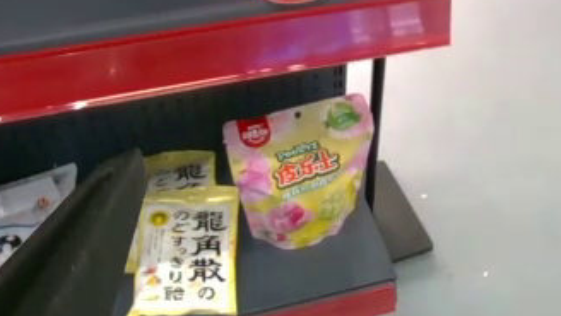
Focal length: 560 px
the spot at (317,274) depth: 2.5 feet.
z offset the spot at (399,120) from the spot at (84,93): 4.4 feet.
distance from camera to the spot at (534,139): 5.4 feet.
